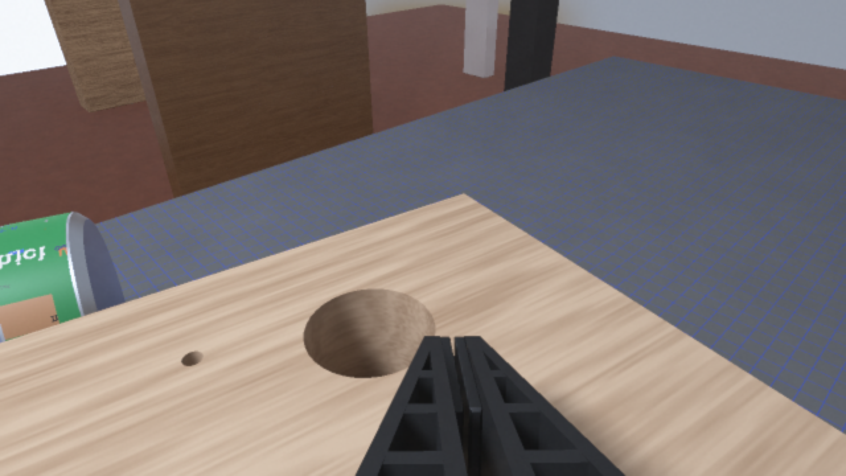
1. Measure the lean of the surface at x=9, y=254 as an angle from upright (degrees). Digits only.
72
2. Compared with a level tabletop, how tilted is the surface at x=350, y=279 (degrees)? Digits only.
0
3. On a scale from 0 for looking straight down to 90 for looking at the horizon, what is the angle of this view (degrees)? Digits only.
58
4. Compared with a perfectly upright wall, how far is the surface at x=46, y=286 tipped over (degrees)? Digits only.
49
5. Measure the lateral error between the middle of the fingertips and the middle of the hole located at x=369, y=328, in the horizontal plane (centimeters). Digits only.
6
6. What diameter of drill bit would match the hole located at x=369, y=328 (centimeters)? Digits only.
4
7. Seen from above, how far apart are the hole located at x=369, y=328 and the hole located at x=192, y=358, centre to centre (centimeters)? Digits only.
6
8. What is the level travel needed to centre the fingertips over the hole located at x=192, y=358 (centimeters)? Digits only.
9
